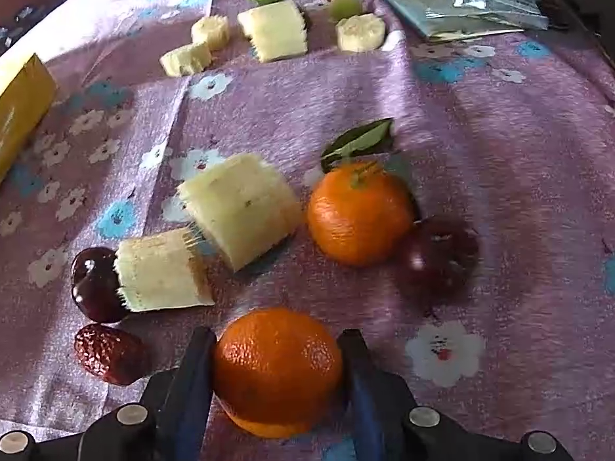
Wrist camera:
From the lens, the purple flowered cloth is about 0.165 m away.
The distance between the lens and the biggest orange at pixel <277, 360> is 0.096 m.
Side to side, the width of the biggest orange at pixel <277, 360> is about 0.034 m.
